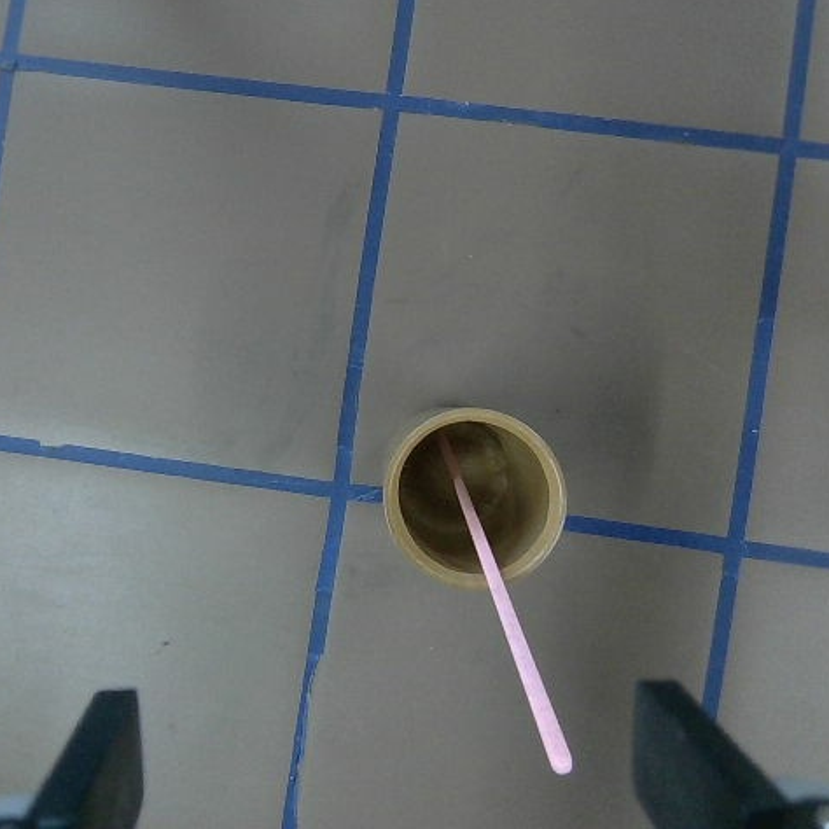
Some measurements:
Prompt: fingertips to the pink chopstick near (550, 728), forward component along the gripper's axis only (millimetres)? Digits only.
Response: 128

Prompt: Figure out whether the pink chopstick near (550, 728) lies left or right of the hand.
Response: right

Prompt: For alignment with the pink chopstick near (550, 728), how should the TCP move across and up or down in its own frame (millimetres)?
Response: 70 to the right, 69 down

